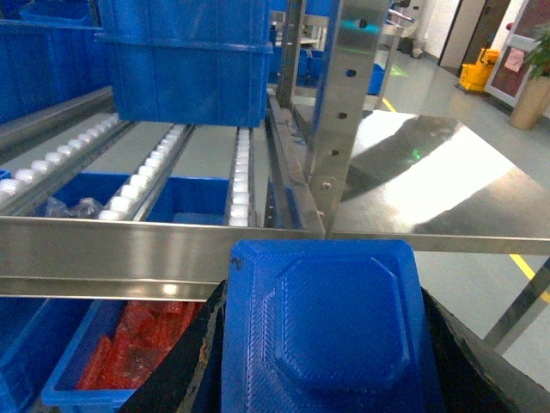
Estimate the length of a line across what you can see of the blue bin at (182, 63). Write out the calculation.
Actual size: about 31.4 cm
Edge pixels: (110, 63), (268, 63)
Size in the image = 268 - 110 = 158 px
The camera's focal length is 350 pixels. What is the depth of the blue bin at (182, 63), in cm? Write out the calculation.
Distance = focal length * actual size / size in the image = 350 * 31.4 / 158 = 69.6 cm
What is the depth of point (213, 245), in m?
0.356
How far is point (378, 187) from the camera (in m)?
0.719
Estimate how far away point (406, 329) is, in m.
0.076
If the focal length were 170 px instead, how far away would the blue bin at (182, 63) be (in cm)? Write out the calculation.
Distance = focal length * actual size / size in the image = 170 * 31.4 / 158 = 33.8 cm
